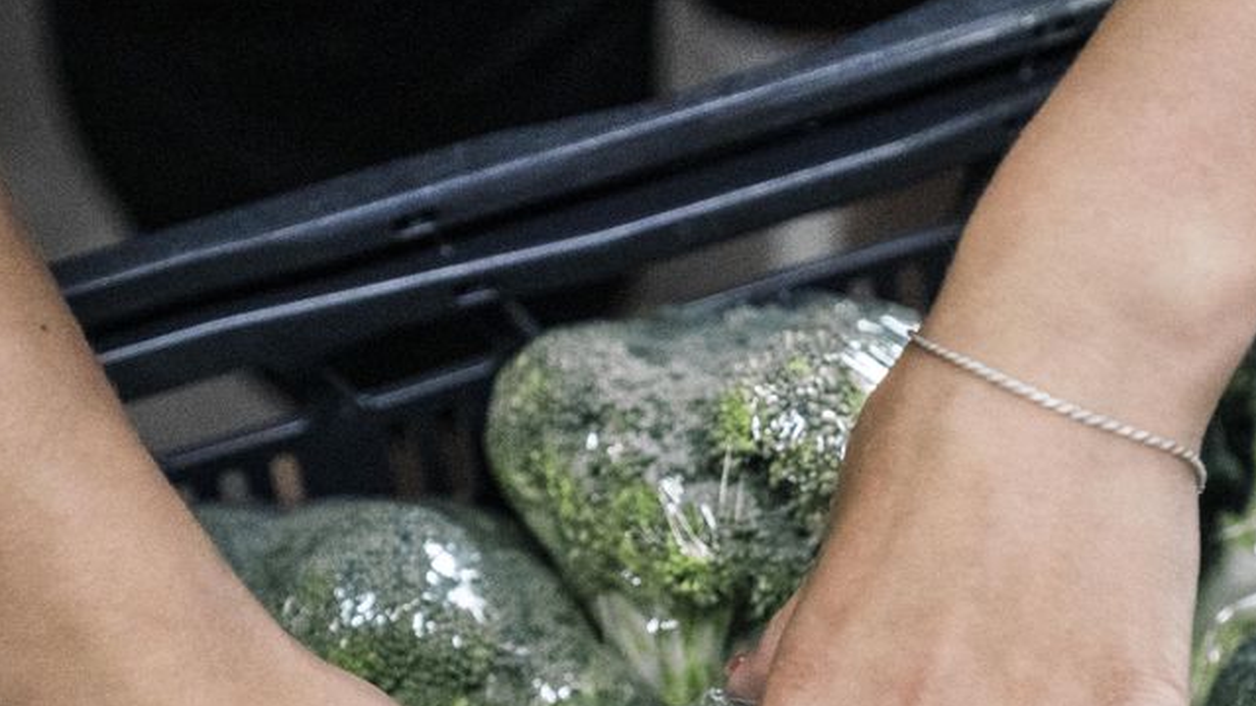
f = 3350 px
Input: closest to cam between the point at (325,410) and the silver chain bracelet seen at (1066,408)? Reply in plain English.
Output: Going with the silver chain bracelet seen at (1066,408).
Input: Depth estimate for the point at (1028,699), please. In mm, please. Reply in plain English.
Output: It's roughly 592 mm from the lens.
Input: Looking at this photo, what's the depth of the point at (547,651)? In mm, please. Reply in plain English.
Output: Roughly 697 mm.
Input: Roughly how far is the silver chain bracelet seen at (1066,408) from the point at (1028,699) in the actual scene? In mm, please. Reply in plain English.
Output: My estimate is 57 mm.
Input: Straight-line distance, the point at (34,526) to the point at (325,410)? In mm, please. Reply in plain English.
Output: Best guess: 168 mm.
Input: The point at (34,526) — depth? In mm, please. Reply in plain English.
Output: The depth is 606 mm.
